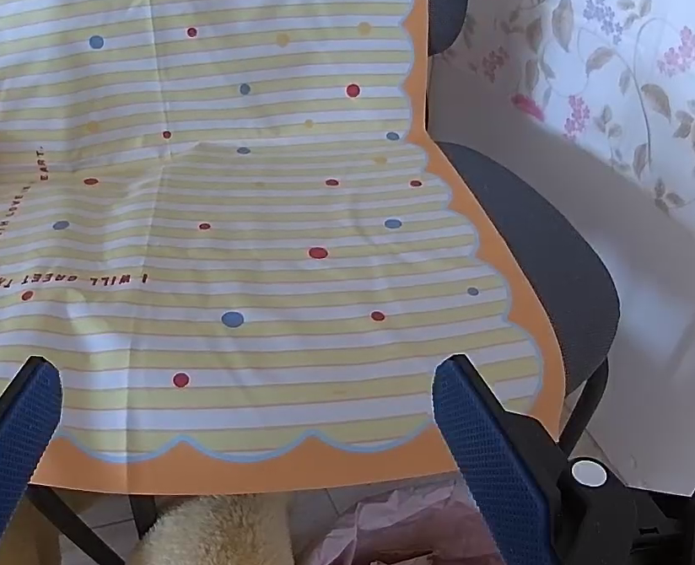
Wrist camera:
Estimate the camera's range to the point at (67, 217). (Unit: centimetres) Tell me briefly.
Answer:
I'd estimate 40.9 cm.
What is the distance between the camera and the point at (290, 160) in centimetres? Tell me briefly.
Answer:
53.0 cm, roughly.
What's the distance to the point at (209, 459) from the camera position in centimetres? Tell me briefly.
Answer:
28.8 cm from the camera.
how far away is the point at (396, 79) from the camera in this shot
(Unit: centimetres) Tell me briefly.
Answer:
Looks like 55.2 cm.
How far is the point at (175, 214) from me, looking through this camera in centimetres? Tell me briefly.
Answer:
Maybe 42.9 cm.
How far off is the point at (579, 197) from whoever took this picture in centimetres? Tell me briefly.
Answer:
73.5 cm from the camera.
What's the z-distance of the point at (624, 254) from the camera in centimetres? Tell me briefly.
Answer:
The depth is 68.7 cm.
